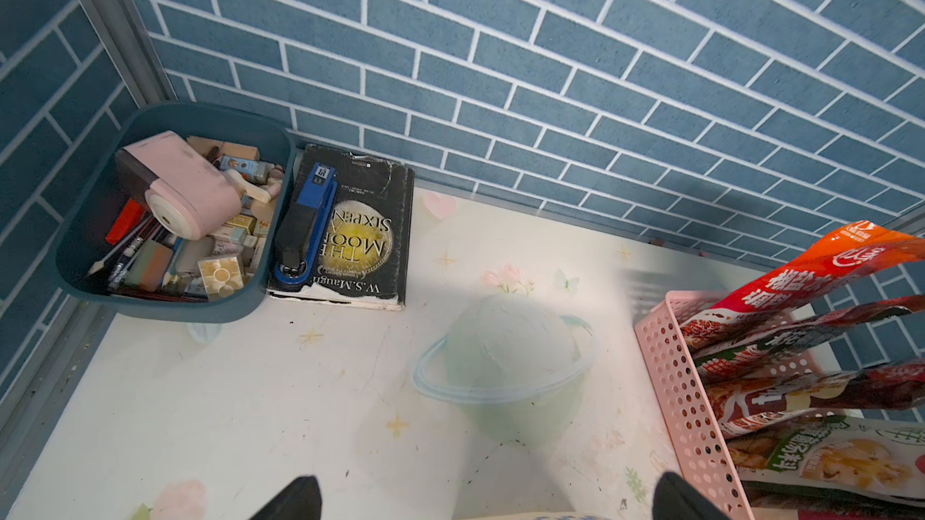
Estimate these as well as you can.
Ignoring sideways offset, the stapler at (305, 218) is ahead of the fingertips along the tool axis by 30.4 cm.
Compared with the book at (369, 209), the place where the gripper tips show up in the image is lower.
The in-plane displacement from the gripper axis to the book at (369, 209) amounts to 15.5 cm to the left and 4.0 cm down.
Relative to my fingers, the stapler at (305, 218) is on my left.
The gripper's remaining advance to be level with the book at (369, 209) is 39.7 cm.
